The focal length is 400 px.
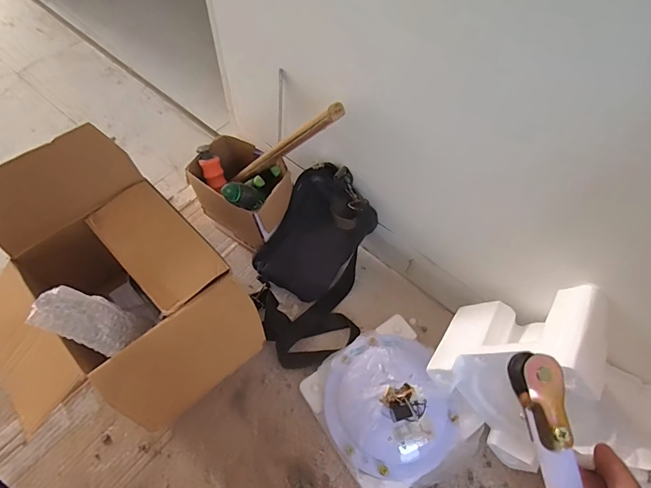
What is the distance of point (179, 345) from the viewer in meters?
0.49

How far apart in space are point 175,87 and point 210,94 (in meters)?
0.15

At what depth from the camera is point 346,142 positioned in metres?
0.63

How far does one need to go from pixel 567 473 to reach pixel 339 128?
0.51 metres

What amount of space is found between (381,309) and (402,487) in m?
0.27

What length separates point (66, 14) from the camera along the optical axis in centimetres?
99.9

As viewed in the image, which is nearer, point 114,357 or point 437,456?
point 114,357

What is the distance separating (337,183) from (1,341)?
488mm

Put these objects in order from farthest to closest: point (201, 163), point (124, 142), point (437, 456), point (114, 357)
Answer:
point (124, 142) > point (201, 163) > point (437, 456) > point (114, 357)

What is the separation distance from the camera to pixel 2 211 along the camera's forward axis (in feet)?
1.62

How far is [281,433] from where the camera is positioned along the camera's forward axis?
23.28 inches

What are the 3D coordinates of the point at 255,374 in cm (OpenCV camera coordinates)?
(-11.0, 20.6, 62.6)

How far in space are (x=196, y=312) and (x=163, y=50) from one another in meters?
0.77

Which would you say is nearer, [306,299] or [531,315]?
[531,315]

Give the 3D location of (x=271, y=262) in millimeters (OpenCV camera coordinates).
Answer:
(-91, 32, 666)

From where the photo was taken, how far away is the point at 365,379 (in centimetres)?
56.7

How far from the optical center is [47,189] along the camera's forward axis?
51.4 centimetres

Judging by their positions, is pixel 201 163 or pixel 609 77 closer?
pixel 609 77

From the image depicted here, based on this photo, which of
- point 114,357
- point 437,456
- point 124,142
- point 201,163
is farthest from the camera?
point 124,142

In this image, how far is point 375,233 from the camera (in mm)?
698

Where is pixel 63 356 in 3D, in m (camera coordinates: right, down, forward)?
(-0.304, 0.131, 0.461)

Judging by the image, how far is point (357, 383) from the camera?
0.57 meters

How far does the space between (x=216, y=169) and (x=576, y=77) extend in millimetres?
531
